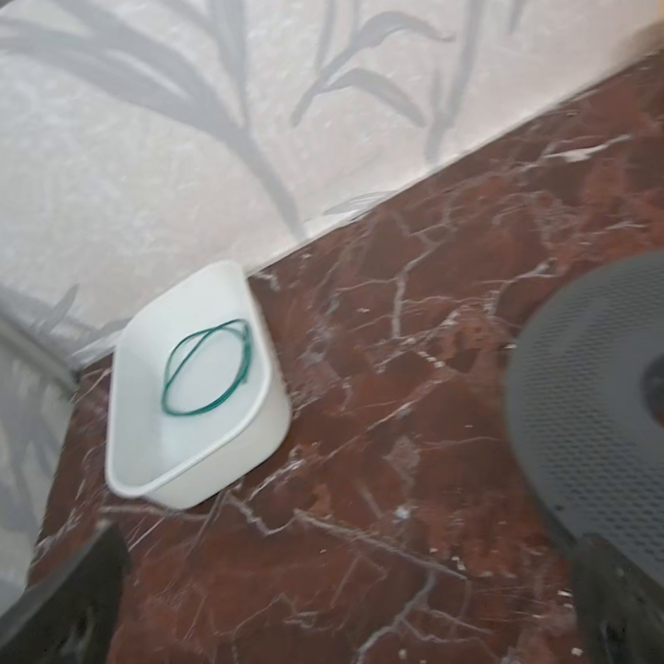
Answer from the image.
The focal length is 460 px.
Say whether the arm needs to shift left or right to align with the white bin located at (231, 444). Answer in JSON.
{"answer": "left"}
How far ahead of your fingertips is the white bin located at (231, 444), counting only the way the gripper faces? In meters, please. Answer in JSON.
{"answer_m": 0.222}
